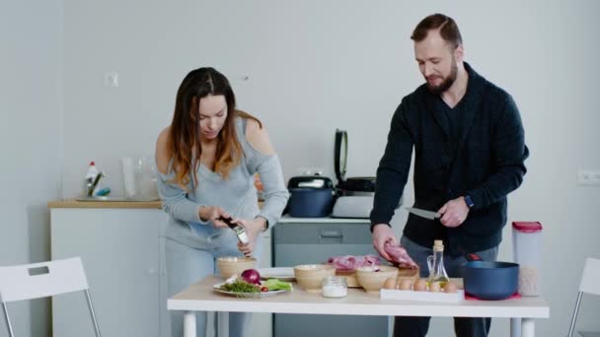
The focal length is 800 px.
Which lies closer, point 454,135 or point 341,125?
point 454,135

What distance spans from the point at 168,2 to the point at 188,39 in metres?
0.24

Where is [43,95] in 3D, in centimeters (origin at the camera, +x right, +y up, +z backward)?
(-135, 39, -423)

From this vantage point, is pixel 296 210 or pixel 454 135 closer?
pixel 454 135

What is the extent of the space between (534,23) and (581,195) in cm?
91

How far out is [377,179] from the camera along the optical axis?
2.72 metres

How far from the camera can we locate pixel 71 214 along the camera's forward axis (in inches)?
157

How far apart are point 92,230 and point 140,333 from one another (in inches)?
22.2

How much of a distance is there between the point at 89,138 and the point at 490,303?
2.94 meters

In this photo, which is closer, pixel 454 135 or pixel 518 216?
pixel 454 135

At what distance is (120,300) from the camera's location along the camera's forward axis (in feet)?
13.0

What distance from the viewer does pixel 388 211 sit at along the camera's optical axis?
103 inches

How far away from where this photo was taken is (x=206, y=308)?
2086mm

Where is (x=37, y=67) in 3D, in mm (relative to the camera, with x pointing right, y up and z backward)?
(-1363, 526, -4172)

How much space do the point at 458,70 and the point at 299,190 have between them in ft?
4.72

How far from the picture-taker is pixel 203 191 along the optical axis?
108 inches

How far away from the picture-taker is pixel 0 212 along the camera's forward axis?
12.6 ft

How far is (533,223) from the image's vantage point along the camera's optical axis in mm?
2193

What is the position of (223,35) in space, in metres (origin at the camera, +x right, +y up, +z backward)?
(-0.41, 0.71, -4.29)

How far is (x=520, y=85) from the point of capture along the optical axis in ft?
13.4

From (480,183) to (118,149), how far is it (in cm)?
240
